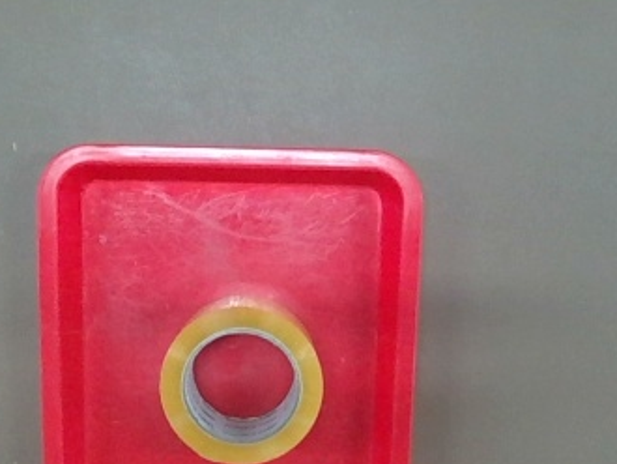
Q1. Locate the tape with one point.
A1. column 242, row 382

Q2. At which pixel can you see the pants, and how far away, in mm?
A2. not in the image

Q3. Depth reading at the spot at pixel column 511, row 341, in mm? Just the number.
A3. 545

Q4. Give the depth of the spot at pixel column 195, row 58 relative to the camera. Report lengths in mm. Just the number.
A4. 520

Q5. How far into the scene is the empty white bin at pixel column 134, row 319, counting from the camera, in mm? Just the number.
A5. empty white bin not visible

Q6. What's the camera's distance to the red tray at pixel column 77, row 395, in mm? Just the number.
A6. 520

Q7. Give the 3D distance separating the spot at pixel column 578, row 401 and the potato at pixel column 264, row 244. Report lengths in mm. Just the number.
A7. potato not found

